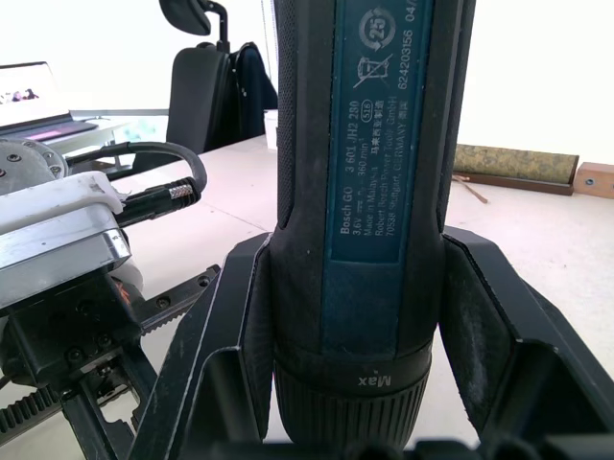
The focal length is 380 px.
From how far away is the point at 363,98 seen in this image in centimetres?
6.3

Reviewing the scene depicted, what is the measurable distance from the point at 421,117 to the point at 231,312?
4.6 cm

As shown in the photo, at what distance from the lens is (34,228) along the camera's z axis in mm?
84

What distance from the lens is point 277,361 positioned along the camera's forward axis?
0.279ft

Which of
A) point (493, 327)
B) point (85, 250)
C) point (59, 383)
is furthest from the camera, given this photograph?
point (59, 383)

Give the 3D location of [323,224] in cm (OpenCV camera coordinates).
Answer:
(0.3, -0.1, 6.9)

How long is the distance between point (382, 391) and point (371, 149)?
0.162 feet

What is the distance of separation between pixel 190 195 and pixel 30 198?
4.6 centimetres

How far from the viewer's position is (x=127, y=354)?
0.447ft

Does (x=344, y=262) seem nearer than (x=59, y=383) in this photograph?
Yes

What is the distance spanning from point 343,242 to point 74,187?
0.064 meters

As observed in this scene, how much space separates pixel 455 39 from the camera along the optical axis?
62mm

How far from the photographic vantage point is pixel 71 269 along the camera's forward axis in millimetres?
84

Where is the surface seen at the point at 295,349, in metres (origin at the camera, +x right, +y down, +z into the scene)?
(-0.002, 0.025, 0.079)

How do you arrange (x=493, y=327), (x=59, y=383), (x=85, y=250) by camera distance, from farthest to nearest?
1. (x=59, y=383)
2. (x=85, y=250)
3. (x=493, y=327)

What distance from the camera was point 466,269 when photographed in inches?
2.74

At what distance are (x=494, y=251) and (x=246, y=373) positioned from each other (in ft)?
0.167

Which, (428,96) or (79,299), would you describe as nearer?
(428,96)

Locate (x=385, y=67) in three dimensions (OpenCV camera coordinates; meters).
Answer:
(0.013, -0.026, 0.061)

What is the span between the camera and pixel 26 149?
6.13 inches

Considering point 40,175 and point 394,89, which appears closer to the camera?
point 394,89

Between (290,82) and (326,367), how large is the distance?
2.17 inches

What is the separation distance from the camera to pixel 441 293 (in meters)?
0.080
